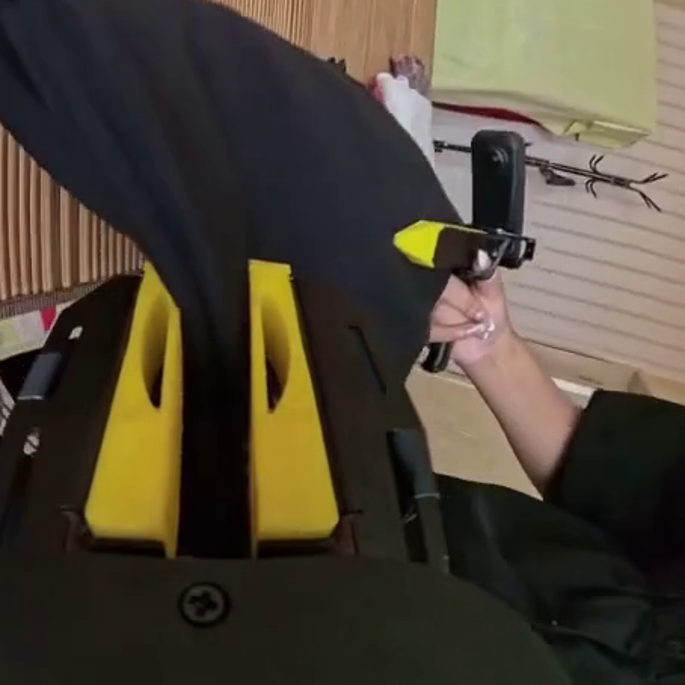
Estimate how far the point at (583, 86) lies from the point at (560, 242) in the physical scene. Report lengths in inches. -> 36.1 inches
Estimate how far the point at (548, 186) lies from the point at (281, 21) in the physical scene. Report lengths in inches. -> 93.0 inches
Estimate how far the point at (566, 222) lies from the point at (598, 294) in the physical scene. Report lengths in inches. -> 20.2 inches
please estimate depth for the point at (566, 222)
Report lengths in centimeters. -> 241.6 centimeters
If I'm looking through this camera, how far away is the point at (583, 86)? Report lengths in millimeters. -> 1867 millimeters
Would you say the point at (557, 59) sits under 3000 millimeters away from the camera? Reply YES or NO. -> YES
